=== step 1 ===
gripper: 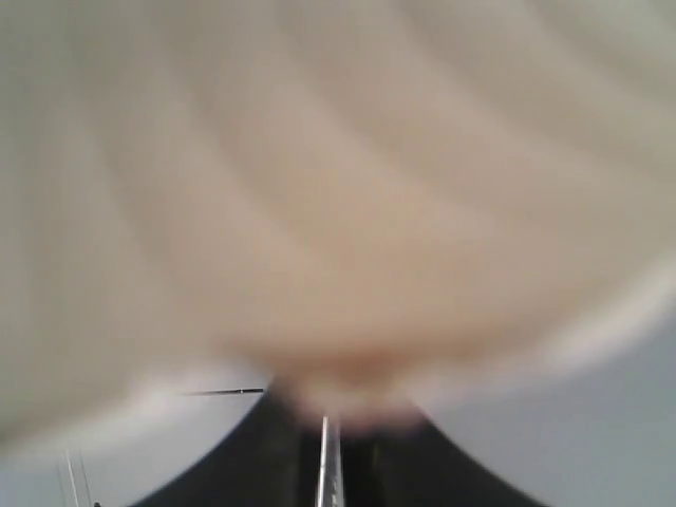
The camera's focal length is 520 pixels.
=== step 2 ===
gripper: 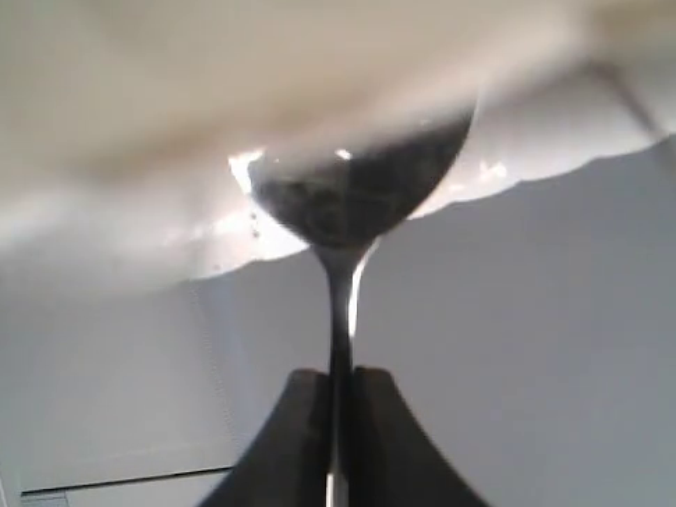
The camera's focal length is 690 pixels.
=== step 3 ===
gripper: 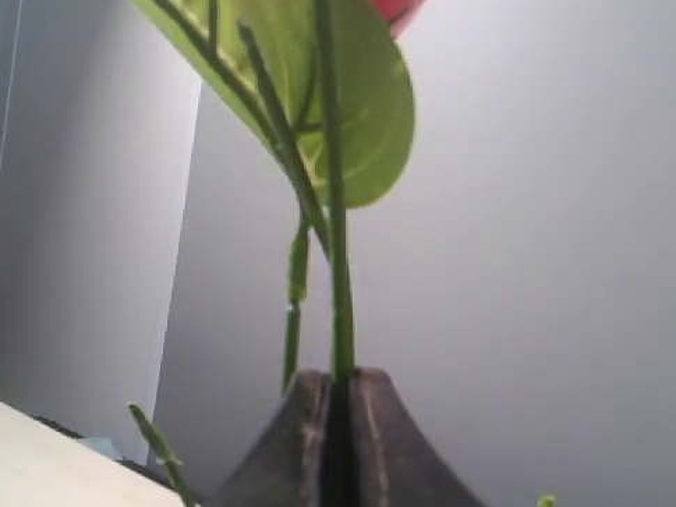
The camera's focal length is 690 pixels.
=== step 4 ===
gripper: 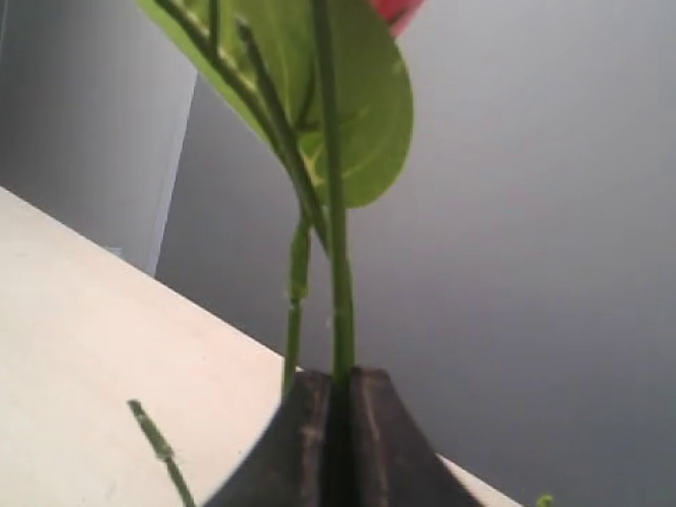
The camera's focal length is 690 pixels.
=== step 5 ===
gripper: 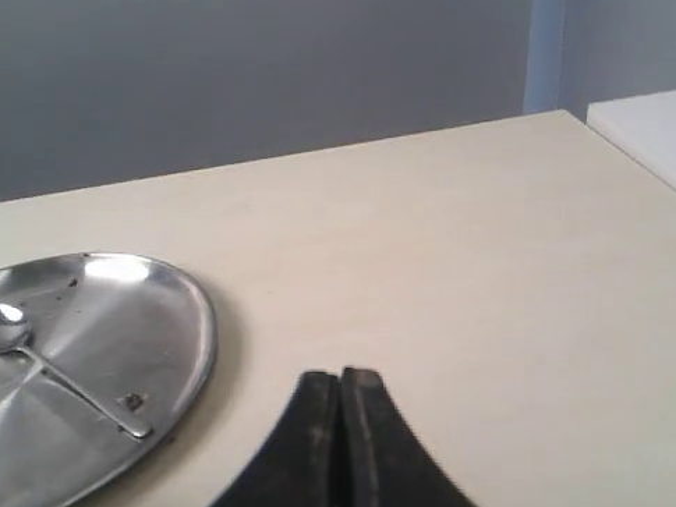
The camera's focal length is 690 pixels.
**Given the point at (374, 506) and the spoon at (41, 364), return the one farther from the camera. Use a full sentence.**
In this photo, of the point at (374, 506) and the spoon at (41, 364), the more distant one is the spoon at (41, 364).

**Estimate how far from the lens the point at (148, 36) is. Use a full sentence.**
Along the camera's viewing axis, the point at (148, 36) is 86.0 cm out.

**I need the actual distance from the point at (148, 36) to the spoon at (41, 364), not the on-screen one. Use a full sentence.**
Taking depth into account, the point at (148, 36) and the spoon at (41, 364) are 52.6 cm apart.

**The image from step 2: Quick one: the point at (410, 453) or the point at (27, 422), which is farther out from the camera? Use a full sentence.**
Of the point at (27, 422) and the point at (410, 453), the more distant from the viewpoint is the point at (27, 422).

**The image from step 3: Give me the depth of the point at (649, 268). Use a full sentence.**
The distance from the camera to the point at (649, 268) comes out to 70.6 cm.

